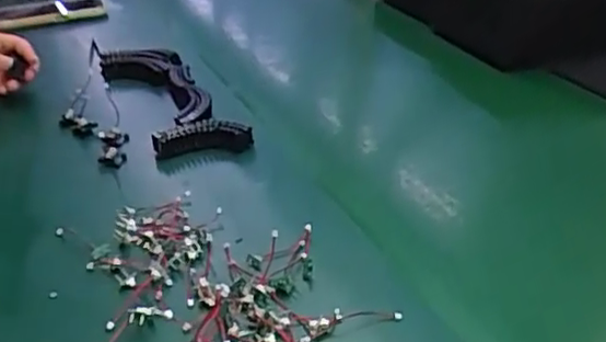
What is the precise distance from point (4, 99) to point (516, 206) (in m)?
0.876

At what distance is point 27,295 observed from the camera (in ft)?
1.743

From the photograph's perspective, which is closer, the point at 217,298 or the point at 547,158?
the point at 217,298

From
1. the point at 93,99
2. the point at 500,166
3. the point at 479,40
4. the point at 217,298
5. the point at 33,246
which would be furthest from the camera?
the point at 500,166

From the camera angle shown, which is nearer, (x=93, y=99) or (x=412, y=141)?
(x=93, y=99)

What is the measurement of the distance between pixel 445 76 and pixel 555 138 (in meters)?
0.228

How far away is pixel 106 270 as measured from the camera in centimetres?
54.2

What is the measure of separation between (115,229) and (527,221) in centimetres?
87.2

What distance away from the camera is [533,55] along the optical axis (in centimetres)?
109.0

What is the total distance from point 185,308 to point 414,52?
2.874 ft

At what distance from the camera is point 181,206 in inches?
23.99

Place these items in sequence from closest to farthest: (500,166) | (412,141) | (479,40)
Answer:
(479,40) → (500,166) → (412,141)

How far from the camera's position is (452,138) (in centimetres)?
130.6

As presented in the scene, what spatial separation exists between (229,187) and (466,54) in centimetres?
67.1

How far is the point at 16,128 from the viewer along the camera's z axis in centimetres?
81.1

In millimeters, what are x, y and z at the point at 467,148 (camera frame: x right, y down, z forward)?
(311, -42, 1303)

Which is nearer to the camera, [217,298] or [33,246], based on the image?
[217,298]

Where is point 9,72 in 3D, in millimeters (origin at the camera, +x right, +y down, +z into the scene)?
(-344, -115, 801)

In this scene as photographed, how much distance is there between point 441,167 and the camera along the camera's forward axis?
135.5 centimetres

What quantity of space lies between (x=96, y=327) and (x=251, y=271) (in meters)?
0.122

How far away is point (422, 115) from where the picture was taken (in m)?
1.343

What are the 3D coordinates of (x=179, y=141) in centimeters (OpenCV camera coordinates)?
(-12.8, -3.0, 71.1)

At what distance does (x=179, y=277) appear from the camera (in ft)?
1.747
